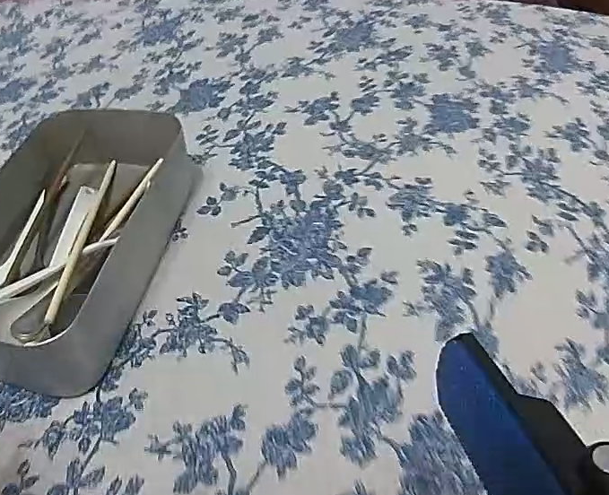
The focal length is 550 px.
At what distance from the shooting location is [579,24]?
0.599m

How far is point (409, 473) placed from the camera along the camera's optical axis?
253 millimetres

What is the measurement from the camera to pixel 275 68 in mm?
525

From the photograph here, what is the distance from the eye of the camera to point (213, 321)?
321 millimetres

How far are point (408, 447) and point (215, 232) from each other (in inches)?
7.59

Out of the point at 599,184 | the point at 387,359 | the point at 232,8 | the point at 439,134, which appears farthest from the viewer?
the point at 232,8

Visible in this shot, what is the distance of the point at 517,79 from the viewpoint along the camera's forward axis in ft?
1.647

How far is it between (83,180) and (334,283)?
0.218m

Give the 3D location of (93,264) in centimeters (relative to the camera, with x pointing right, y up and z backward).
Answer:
(-13.0, -1.2, -32.7)

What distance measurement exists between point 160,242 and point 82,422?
129 mm

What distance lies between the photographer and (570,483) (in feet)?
0.245

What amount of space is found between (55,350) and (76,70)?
0.409m

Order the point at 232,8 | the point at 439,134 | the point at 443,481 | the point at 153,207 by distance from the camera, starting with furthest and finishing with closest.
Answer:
1. the point at 232,8
2. the point at 439,134
3. the point at 153,207
4. the point at 443,481

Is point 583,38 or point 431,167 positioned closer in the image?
point 431,167

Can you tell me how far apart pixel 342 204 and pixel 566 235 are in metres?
0.163

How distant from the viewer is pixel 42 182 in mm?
394

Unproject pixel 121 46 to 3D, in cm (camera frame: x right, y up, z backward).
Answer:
(-21.0, 23.4, -58.7)

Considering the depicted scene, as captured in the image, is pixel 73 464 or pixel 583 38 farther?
pixel 583 38

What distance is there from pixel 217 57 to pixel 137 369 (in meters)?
0.368

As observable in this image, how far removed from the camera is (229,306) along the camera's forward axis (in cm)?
32.9

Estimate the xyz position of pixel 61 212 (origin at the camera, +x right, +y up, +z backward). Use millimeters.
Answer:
(-181, 24, -385)

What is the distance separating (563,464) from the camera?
3.11 inches

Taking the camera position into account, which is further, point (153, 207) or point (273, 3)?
point (273, 3)
